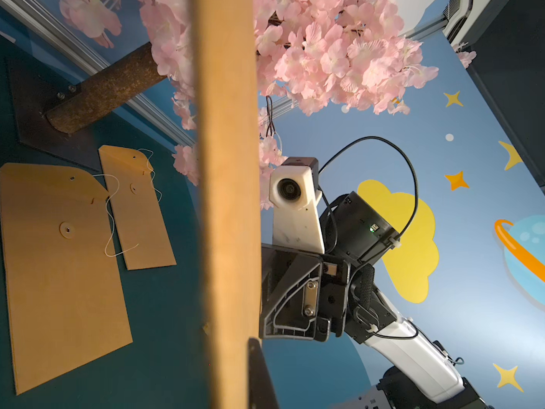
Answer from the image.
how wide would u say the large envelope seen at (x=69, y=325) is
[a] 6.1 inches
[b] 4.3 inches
a
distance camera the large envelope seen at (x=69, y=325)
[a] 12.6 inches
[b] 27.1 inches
a
